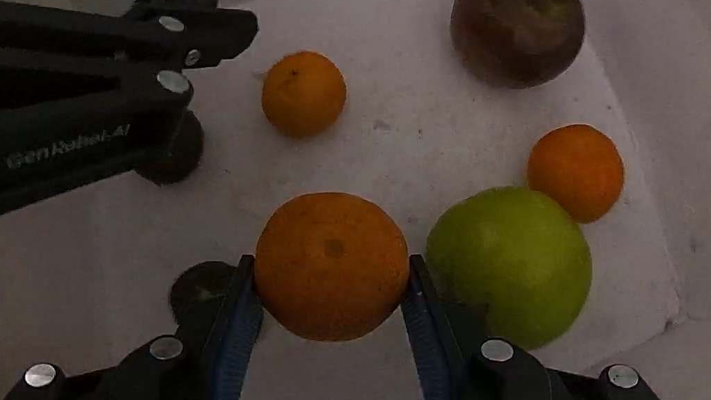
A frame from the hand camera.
**Question:** Left or right: which way does the small orange fruit located at column 329, row 255 travel to reach the large round green fruit located at column 508, row 252 in this shot?
(1) right (2) left
**Answer:** (1) right

**Question:** Check this for me: is the small orange fruit located at column 329, row 255 wider than 2cm?
(1) No (2) Yes
**Answer:** (2) Yes

